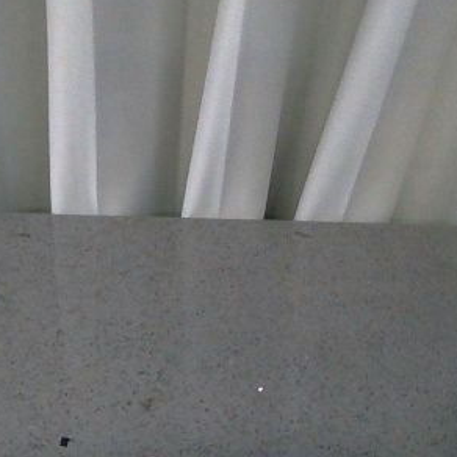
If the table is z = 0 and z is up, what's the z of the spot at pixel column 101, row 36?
19.4 cm
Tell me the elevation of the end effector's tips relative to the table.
27.1 cm
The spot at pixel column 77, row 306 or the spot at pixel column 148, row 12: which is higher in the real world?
The spot at pixel column 148, row 12
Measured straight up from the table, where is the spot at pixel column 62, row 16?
21.1 cm
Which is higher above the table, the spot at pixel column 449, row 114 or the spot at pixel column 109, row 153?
The spot at pixel column 449, row 114
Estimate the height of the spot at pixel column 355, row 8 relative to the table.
21.8 cm
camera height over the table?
34.2 cm
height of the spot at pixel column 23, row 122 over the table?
9.4 cm
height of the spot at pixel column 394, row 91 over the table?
15.1 cm
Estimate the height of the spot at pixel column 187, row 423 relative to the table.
0.0 cm
